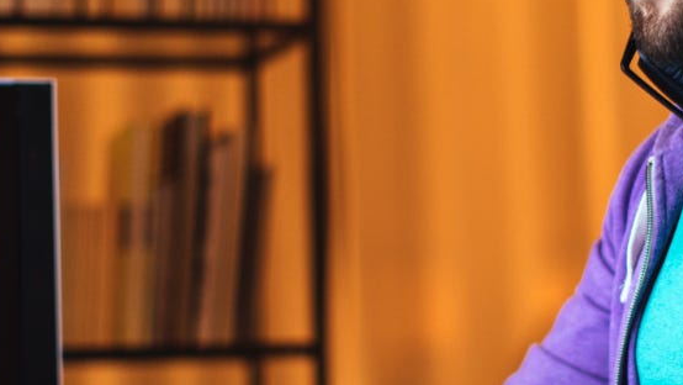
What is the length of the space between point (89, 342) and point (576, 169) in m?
1.16

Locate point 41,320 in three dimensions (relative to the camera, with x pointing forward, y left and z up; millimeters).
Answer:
(1505, 296, -126)

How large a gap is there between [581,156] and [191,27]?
100cm

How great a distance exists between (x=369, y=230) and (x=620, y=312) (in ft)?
5.81

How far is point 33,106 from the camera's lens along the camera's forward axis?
1534mm

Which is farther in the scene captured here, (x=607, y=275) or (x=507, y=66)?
(x=507, y=66)

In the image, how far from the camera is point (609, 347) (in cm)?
133

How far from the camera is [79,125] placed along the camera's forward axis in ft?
9.50

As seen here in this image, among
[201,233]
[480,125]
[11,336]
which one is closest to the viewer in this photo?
[11,336]

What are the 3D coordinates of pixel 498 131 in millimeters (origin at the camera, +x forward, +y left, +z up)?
(3116, -332, 129)

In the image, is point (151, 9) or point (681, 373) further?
point (151, 9)

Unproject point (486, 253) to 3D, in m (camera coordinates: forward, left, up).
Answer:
(3.10, -0.30, -0.13)

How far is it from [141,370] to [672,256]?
1.85m

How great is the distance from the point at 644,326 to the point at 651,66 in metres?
0.22

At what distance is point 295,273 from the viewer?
120 inches

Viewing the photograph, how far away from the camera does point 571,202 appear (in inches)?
124

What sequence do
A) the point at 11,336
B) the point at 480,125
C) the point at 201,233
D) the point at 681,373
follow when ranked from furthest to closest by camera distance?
the point at 480,125
the point at 201,233
the point at 11,336
the point at 681,373

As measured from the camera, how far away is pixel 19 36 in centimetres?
286

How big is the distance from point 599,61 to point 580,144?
0.19 m

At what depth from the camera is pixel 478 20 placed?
3.10 m

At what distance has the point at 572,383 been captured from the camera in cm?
135

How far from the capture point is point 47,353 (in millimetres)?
1496

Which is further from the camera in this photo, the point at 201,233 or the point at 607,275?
the point at 201,233
